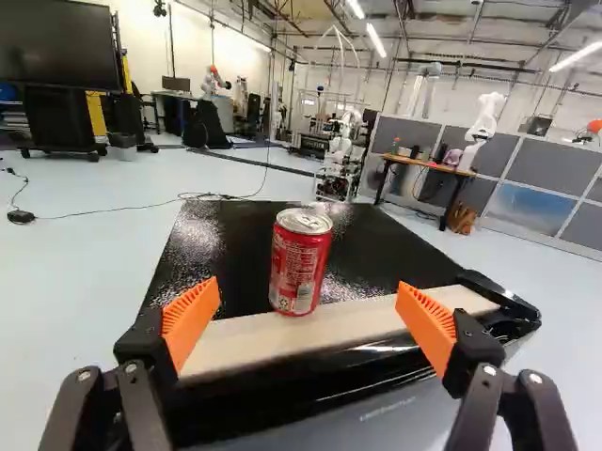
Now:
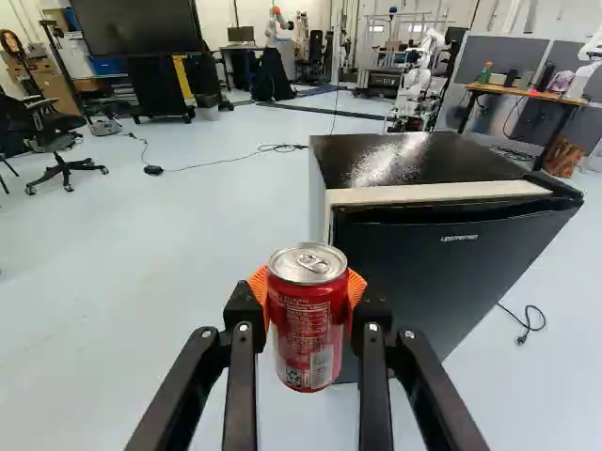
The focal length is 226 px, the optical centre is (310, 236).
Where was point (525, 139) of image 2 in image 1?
[430, 201]
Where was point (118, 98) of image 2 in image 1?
[8, 127]
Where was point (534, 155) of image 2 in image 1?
[439, 215]
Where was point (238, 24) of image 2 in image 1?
[174, 75]
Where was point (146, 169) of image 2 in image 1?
[10, 215]
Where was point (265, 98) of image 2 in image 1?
[198, 145]
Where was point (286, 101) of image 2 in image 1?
[220, 150]
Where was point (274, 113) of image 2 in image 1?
[205, 160]
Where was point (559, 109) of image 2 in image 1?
[453, 179]
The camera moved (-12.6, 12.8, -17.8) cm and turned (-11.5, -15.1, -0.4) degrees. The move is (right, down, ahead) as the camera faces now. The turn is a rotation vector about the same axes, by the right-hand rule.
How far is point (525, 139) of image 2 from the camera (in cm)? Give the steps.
Match in image 1: (430, 201)
Lens distortion: small
Corrected for the turn = (430, 201) rotated by (11.5, 15.1, 0.4) degrees = (533, 140)
Parallax in x = 533 - 525 = 8 px, too small to triangulate
Depth ~ 279.5 cm
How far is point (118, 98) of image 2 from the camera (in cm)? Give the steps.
Match in image 1: (8, 127)
Lens distortion: too large to triangulate
Depth ~ 418.4 cm
